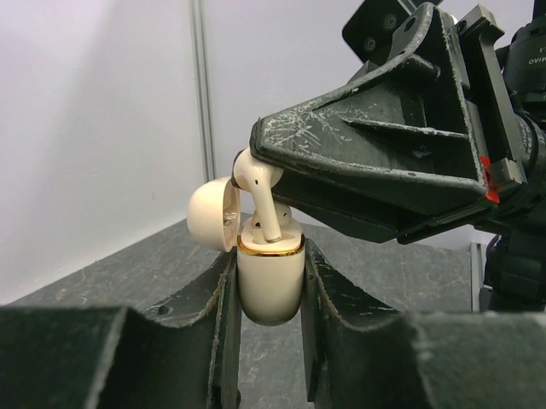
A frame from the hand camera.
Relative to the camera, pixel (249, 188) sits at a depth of 4.3 in.
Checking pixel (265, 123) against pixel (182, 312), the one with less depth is pixel (182, 312).
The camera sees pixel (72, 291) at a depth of 23.7 in.
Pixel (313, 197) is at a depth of 5.0 in.
